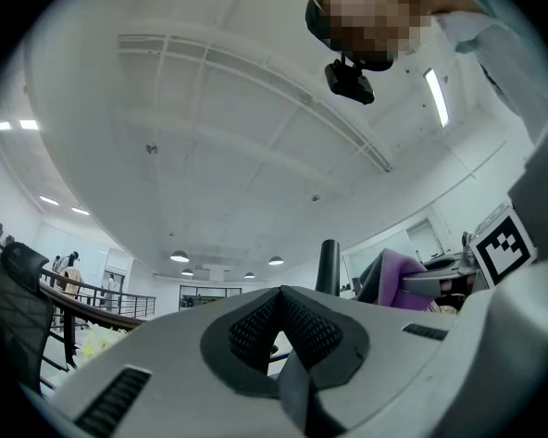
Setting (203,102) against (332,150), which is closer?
(203,102)

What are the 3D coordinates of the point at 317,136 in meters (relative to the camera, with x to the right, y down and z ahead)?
(0.784, -1.537, 2.286)

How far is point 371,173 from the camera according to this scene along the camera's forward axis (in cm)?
308.4

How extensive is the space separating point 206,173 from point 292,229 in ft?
11.531

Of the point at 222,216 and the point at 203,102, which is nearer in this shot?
the point at 203,102

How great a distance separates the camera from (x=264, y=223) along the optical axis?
468.2 cm

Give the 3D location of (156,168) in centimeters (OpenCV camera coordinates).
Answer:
(-256.7, -106.8, 247.3)

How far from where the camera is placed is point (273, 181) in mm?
3222

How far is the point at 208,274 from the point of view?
670.8 centimetres

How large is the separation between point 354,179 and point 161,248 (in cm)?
768.7

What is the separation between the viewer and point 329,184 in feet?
10.753

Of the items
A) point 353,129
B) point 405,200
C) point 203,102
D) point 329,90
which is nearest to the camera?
point 329,90

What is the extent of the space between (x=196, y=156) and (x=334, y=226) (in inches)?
157.40

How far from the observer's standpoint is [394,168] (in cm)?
258.6

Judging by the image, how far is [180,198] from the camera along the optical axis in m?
3.296

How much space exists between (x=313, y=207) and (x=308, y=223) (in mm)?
898

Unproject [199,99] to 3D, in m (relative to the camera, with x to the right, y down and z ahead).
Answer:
(-1.156, -1.787, 1.586)

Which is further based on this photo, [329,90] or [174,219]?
[174,219]

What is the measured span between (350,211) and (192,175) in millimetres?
4118

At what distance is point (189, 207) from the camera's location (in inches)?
143.30

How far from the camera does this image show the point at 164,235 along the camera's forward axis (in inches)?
179.05

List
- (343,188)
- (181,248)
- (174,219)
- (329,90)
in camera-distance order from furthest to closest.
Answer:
(181,248) → (174,219) → (343,188) → (329,90)

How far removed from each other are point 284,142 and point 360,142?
150.5 cm
